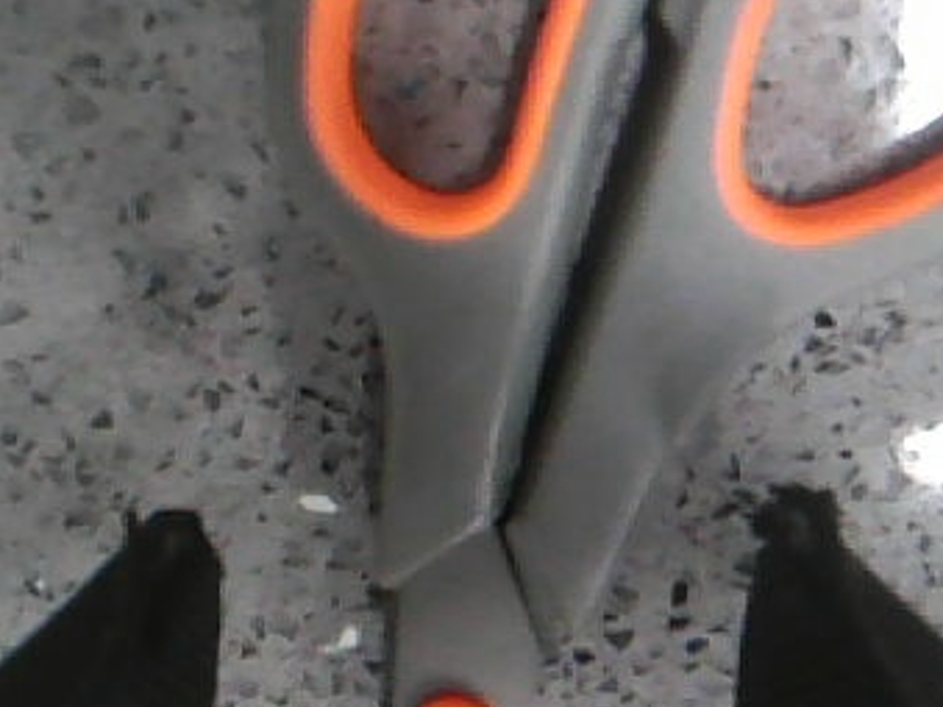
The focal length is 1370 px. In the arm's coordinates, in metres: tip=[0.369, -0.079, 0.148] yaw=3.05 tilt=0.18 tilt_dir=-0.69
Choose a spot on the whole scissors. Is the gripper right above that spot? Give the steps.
Whole scissors: pixel (504, 516)
Spot straight below the gripper: (513, 492)
Offset right in the picture ≈ -0.001 m
Offset up in the picture ≈ -0.003 m
Picture right, in the arm's axes = (cos(yaw), sin(yaw)) = (cos(3.05), sin(3.05)) = (-0.996, 0.091)
Picture up, in the arm's axes = (-sin(yaw), cos(yaw)) = (-0.091, -0.996)
Move = offset right · picture right + offset up · picture up = -0.001 · (-0.996, 0.091) + (-0.003) · (-0.091, -0.996) = (0.001, 0.003) m
New position = tip + move = (0.369, -0.079) + (0.001, 0.003) = (0.370, -0.076) m
Length of the move = √(0.001² + 0.003²) = 0.003 m
Lined up (within 0.02 m)? 0.003 < 0.02, so yes
